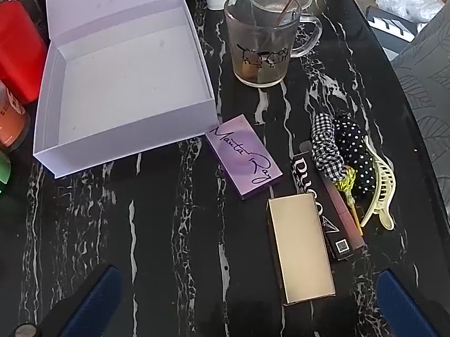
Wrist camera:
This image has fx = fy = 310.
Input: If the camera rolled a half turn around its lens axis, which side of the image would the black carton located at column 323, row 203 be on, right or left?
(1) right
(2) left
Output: 2
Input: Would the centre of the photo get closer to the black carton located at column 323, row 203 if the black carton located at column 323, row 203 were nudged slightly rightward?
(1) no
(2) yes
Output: 1
